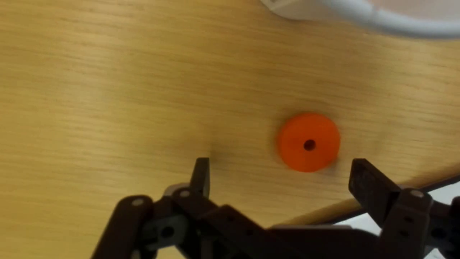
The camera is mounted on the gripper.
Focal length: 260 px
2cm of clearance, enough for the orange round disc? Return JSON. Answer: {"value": false}
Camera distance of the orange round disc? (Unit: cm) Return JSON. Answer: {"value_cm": 15.8}
